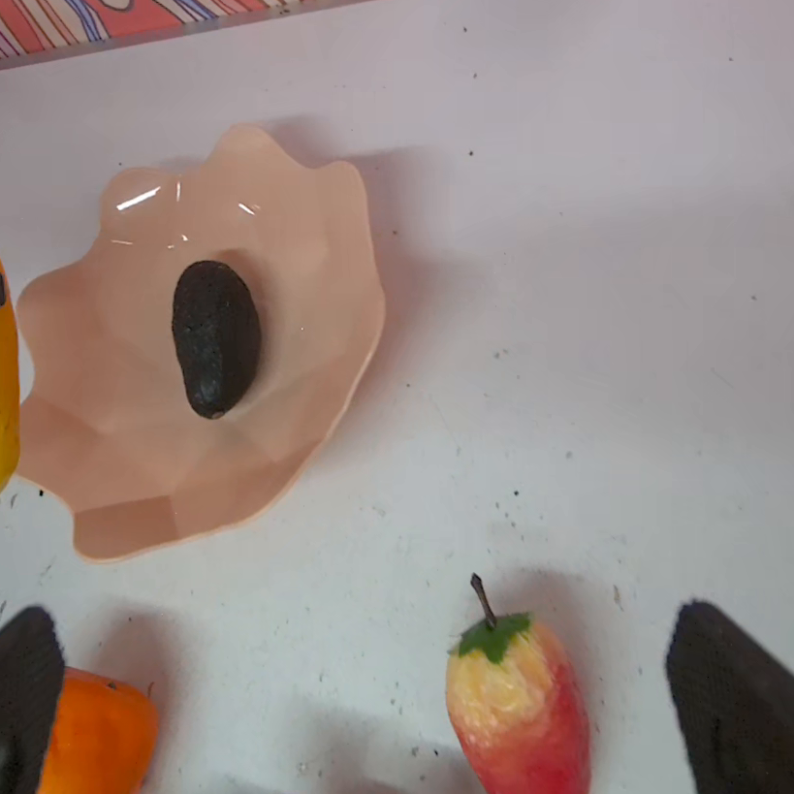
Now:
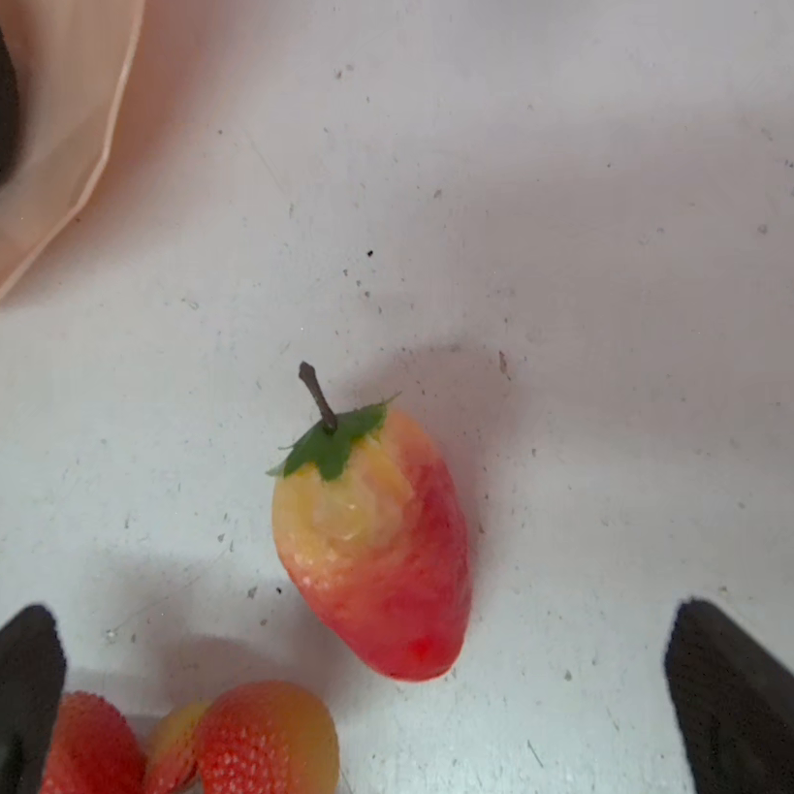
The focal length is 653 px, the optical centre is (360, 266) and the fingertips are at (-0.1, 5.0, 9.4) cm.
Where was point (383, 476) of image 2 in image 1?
[531, 668]
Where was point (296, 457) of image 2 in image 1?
[466, 643]
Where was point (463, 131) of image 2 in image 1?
[589, 411]
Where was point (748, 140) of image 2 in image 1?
out of view
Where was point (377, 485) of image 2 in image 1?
[527, 673]
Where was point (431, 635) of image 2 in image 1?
out of view
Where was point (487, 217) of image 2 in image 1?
[606, 479]
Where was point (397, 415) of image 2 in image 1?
[538, 623]
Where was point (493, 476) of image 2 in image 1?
[608, 686]
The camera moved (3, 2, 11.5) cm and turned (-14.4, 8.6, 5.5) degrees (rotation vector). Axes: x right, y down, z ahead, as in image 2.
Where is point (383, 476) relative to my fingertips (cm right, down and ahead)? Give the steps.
Same point in image 1: (531, 668)
Lens distortion: small
With the camera's turn undone = (531, 668) rotated by (14.4, -8.6, -5.5) degrees = (442, 450)
Shift in x = 442 - 383 = 59 px
Pixels from centre = 442 - 360 = 82 px
Depth = (focal length × move right - pixels from centre × move ahead) / shift = (653 × 3 - 82 × 11.5) / 59 = (1959 - 943) / 59 = 1016 / 59 = 17.2 cm
Right of the camera ≈ 0.6 cm
Down from the camera ≈ 5.2 cm
From the fingertips = (right, down, depth) - fingertips = (0.6, 5.2, 17.2) - (-0.1, 5.0, 9.4) = (0.7, 0.2, 7.8) cm
Would closing now pinch that exact spot? no
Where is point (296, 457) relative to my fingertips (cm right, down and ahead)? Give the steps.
Same point in image 1: (466, 643)
Lens distortion: small
With the camera's turn undone = (466, 643) rotated by (14.4, -8.6, -5.5) degrees = (385, 439)
Shift in x = 385 - 296 = 89 px
Pixels from centre = 385 - 360 = 25 px
Depth = (focal length × move right - pixels from centre × move ahead) / shift = (653 × 3 - 25 × 11.5) / 89 = (1959 - 287.5) / 89 = 1671.5 / 89 = 18.8 cm
Right of the camera ≈ -1.8 cm
Down from the camera ≈ 5.1 cm
From the fingertips = (right, down, depth) - fingertips = (-1.8, 5.1, 18.8) - (-0.1, 5.0, 9.4) = (-1.7, 0.1, 9.4) cm
Would closing now pinch that exact spot? no
